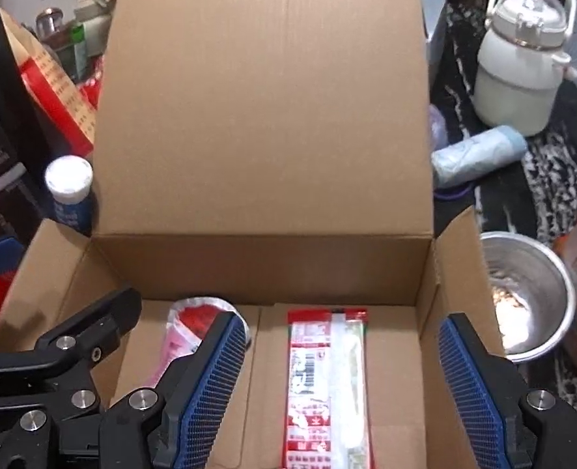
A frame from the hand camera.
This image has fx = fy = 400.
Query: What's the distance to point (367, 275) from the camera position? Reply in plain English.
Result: I'd estimate 26.5 cm.
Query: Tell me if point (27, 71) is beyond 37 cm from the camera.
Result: No.
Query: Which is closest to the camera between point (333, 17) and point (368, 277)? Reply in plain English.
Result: Point (333, 17) is in front.
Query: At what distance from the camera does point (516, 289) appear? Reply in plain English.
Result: Estimated at 27.4 cm.
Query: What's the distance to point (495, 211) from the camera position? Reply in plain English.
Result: It's about 34.1 cm away.
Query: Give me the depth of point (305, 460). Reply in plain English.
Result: Depth: 22.5 cm.
